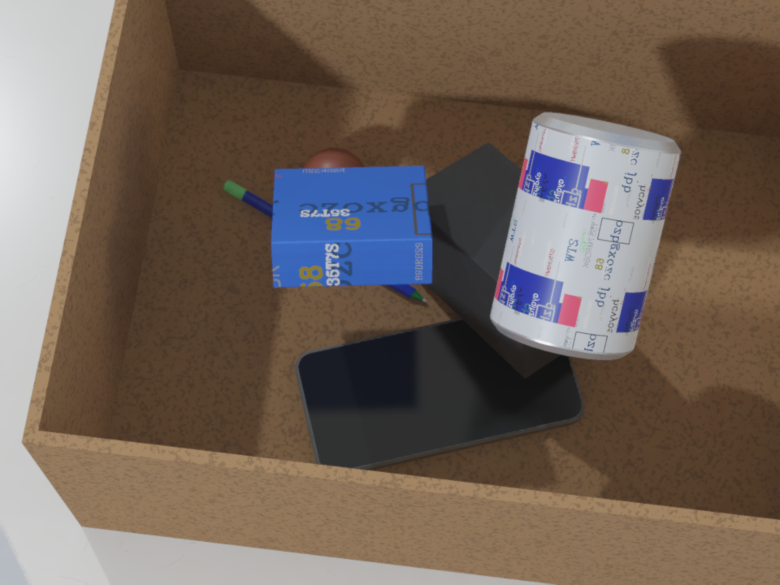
Operator: Guess how far pixel (581,571) is from the lens.
Robot: 85.5 cm
Operator: In this picture, how far from the camera is the phone at pixel (426,396)?
Robot: 92.1 cm
Operator: Looking at this photo, what's the depth of the can at pixel (583,236)?
Robot: 76.5 cm
